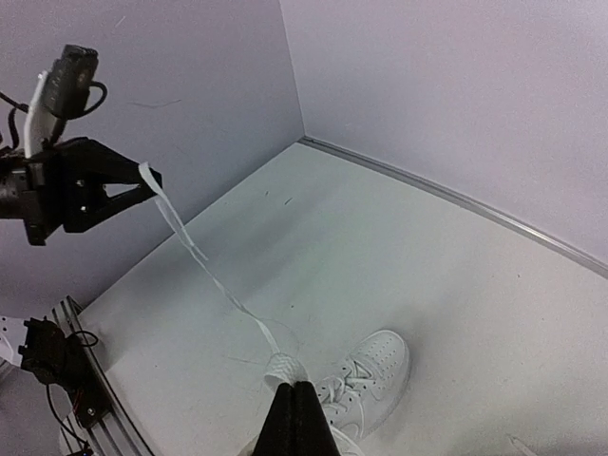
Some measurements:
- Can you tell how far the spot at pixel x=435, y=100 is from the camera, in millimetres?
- Around 574 mm
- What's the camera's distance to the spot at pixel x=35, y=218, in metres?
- Around 0.186 m
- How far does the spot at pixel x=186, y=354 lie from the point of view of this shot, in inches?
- Around 19.4 in
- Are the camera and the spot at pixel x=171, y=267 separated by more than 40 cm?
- Yes
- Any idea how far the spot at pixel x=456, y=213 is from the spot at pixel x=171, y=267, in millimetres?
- Around 588 mm
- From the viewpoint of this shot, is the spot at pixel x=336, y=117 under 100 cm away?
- Yes
